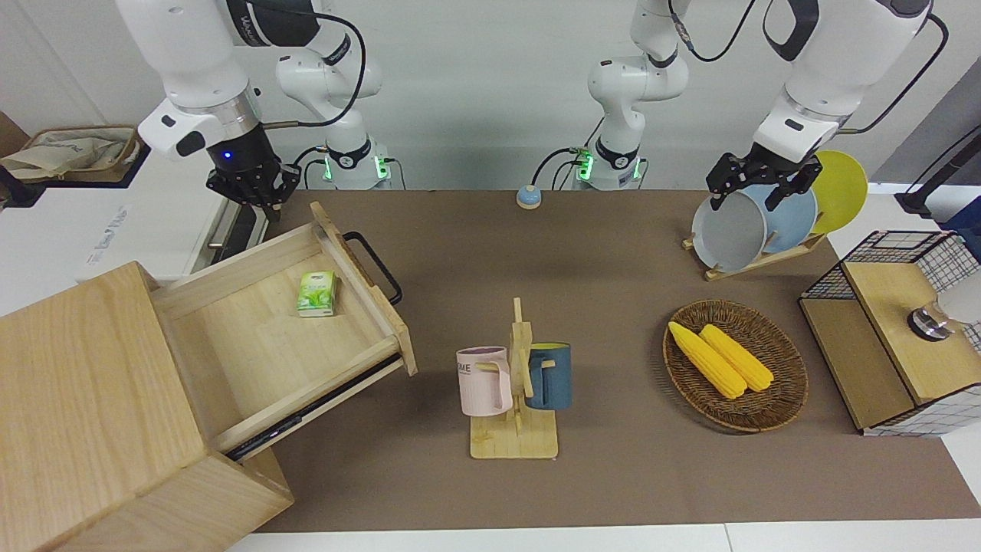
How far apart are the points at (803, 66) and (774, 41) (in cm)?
5.6
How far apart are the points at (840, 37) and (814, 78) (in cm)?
5.0
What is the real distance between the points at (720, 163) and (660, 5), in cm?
49.5
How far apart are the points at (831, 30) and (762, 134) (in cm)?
12.3
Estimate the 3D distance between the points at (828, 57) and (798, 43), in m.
0.049
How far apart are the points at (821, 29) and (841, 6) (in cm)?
3.1
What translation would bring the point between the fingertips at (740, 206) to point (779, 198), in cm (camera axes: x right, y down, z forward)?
4.5, -0.9, -3.1
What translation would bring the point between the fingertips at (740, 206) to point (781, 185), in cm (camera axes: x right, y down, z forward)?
2.7, -2.2, -6.4
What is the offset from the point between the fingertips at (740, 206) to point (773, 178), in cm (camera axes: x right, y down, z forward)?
1.3, -3.2, -6.9
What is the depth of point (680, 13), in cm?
100.5
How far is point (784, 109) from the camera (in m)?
0.593
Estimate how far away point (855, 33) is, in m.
0.501
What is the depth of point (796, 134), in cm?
57.7
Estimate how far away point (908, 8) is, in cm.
47.5
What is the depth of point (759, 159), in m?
0.668
